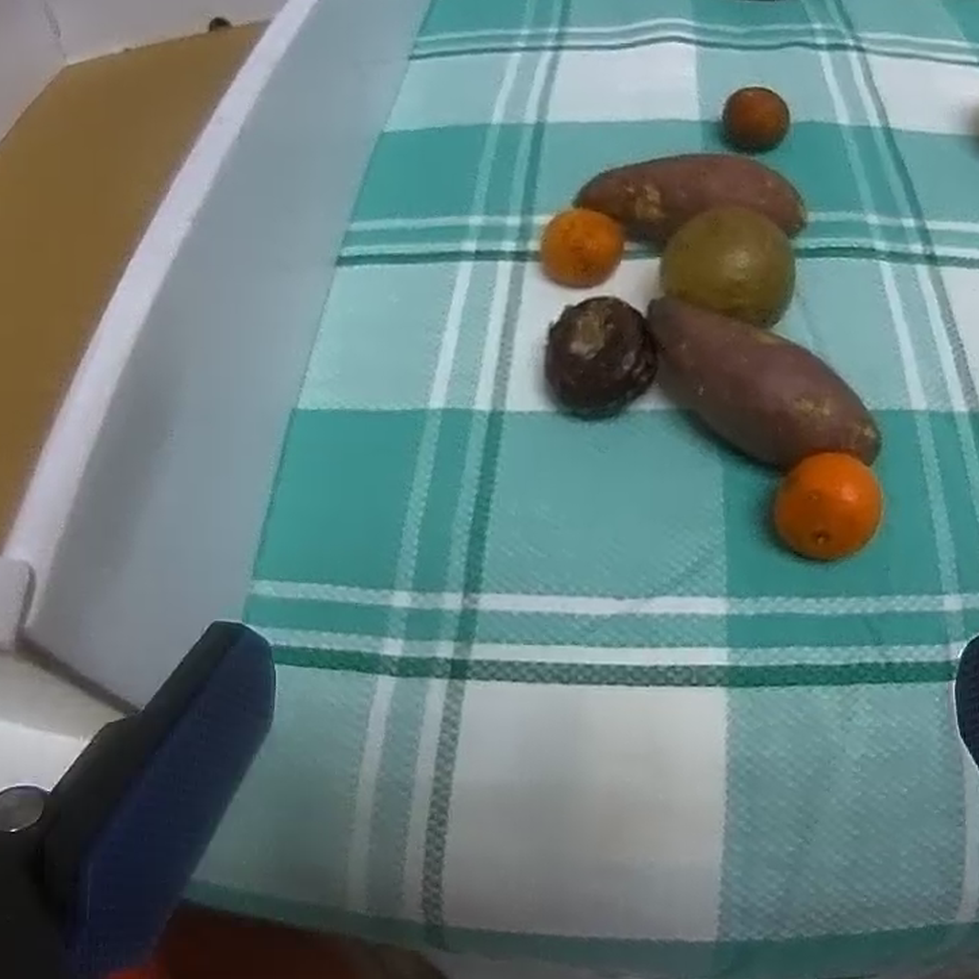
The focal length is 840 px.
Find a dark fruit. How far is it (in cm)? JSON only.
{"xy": [602, 357], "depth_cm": 28.0}
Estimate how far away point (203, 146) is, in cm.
23.9
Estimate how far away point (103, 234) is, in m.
0.37
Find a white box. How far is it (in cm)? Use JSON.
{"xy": [135, 528], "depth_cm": 18.8}
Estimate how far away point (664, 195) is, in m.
0.32
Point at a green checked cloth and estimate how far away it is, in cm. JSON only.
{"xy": [571, 717], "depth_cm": 22.7}
